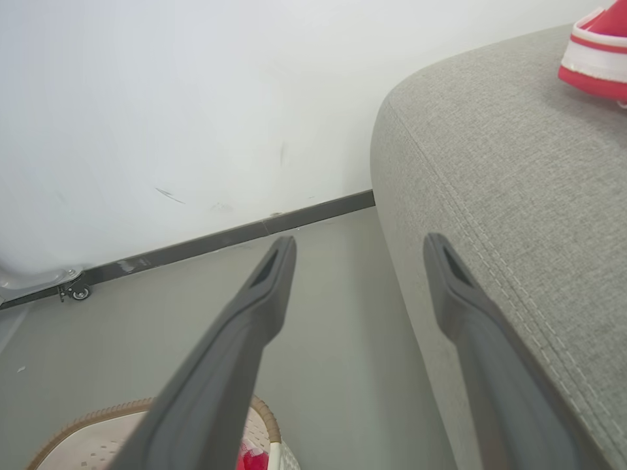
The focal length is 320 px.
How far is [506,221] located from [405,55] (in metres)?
0.51

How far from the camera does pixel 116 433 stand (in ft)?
1.29

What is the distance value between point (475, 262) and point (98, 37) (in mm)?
644

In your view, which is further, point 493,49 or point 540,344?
point 493,49

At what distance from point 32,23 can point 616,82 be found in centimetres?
73.1

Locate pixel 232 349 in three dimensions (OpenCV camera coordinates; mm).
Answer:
(-17, 25, 72)

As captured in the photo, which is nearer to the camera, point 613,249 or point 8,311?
point 613,249

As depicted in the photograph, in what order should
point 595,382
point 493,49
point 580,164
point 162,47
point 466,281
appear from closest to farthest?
1. point 466,281
2. point 595,382
3. point 580,164
4. point 493,49
5. point 162,47

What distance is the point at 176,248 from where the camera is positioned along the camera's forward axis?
2.669 feet

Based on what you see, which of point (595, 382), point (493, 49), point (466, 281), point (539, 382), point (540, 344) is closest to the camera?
point (539, 382)

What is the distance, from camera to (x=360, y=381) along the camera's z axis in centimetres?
47.3

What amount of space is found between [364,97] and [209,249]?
50.1 centimetres

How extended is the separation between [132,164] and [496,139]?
673mm

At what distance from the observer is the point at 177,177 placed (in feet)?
2.29

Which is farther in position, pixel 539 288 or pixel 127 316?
pixel 127 316

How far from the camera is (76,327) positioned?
758 mm

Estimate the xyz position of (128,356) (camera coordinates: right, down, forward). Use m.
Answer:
(-0.352, 0.233, 0.649)

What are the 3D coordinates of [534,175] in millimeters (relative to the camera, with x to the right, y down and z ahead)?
(123, -33, 171)

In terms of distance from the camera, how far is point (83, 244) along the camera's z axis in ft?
2.60

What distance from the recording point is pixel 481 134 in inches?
8.52

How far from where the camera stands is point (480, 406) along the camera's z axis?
0.214 feet

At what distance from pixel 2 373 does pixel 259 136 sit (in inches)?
29.44

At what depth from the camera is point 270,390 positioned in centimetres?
50.9
